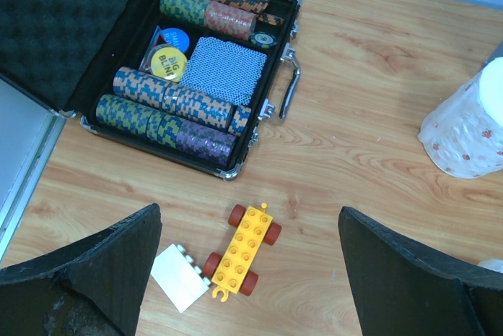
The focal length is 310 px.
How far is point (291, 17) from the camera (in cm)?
44.5
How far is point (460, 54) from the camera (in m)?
0.492
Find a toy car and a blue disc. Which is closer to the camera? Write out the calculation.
Toy car: pixel (228, 272), depth ≈ 34.7 cm
Blue disc: pixel (175, 36), depth ≈ 44.9 cm
Depths: 34.7 < 44.9
Answer: toy car
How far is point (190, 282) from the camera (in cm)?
33.8
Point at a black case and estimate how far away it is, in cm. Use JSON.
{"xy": [56, 45], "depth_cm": 35.6}
